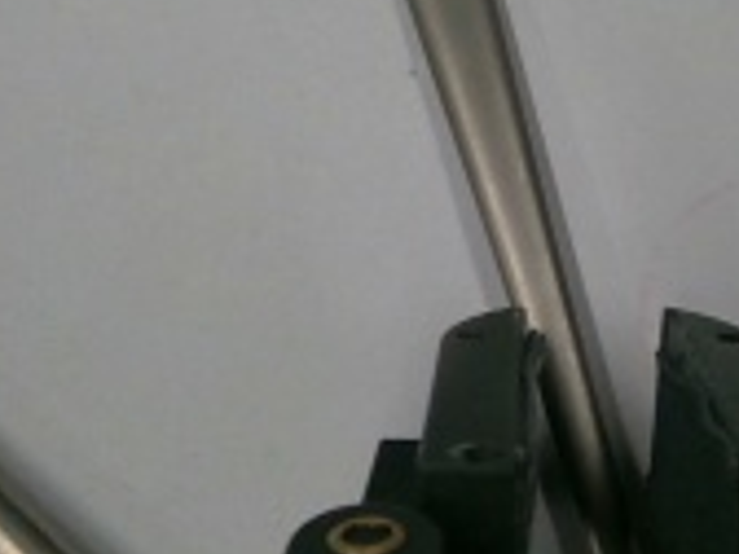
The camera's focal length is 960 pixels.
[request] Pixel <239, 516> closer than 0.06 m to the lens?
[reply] No
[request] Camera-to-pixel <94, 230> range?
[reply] I'd estimate 0.130 m.
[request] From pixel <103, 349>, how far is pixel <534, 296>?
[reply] Looks like 0.054 m.
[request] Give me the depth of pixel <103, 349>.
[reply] Depth: 0.124 m.
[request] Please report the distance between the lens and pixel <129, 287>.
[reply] It's about 0.126 m away.
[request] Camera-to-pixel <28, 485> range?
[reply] I'd estimate 0.119 m.
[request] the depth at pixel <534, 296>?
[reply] 0.113 m.
